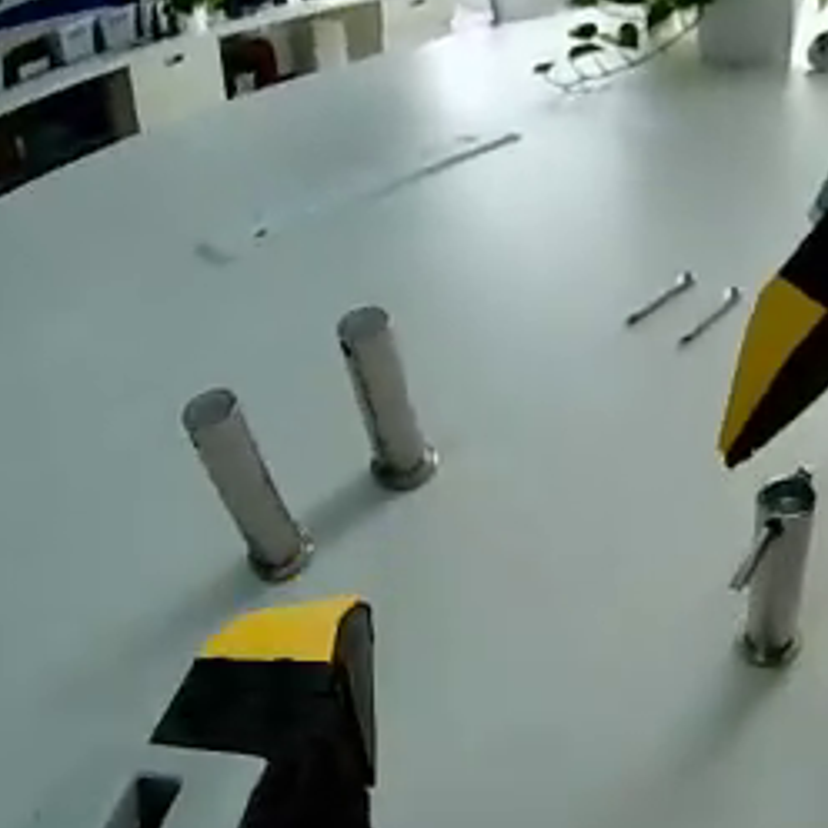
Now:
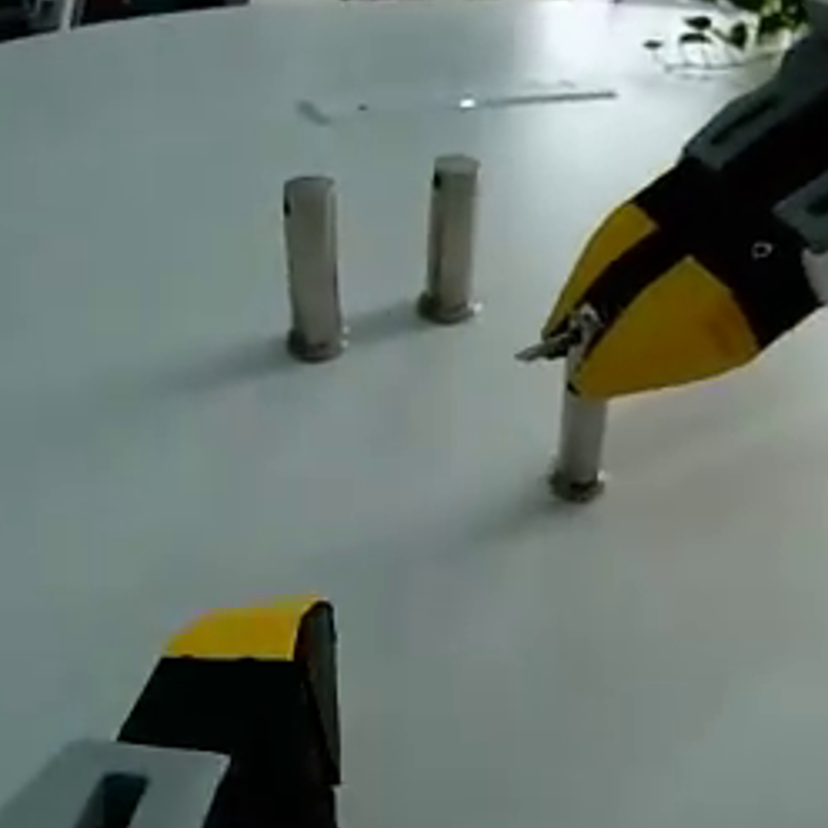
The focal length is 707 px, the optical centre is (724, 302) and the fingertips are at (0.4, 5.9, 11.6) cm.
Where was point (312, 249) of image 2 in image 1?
[233, 465]
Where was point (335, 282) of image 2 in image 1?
[272, 486]
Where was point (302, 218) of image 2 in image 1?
[215, 447]
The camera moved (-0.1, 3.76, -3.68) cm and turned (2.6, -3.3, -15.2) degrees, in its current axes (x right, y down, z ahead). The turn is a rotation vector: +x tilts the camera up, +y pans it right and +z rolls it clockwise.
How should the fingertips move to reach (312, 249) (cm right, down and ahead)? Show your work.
Same point in image 1: (233, 465)
Lens distortion: too large to triangulate
Depth by eye ≈ 21.1 cm
Right of the camera ≈ -14.1 cm
Down from the camera ≈ -1.8 cm
From the fingertips = (right, down, depth) - fingertips = (-14.1, -1.8, 21.1) - (0.4, 5.9, 11.6) = (-14.5, -7.7, 9.5) cm
Between the fingers? no
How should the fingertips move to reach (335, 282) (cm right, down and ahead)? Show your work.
Same point in image 1: (272, 486)
Lens distortion: too large to triangulate
Depth by eye ≈ 22.6 cm
Right of the camera ≈ -14.0 cm
Down from the camera ≈ -0.7 cm
From the fingertips = (right, down, depth) - fingertips = (-14.0, -0.7, 22.6) - (0.4, 5.9, 11.6) = (-14.4, -6.6, 11.0) cm
Between the fingers? no
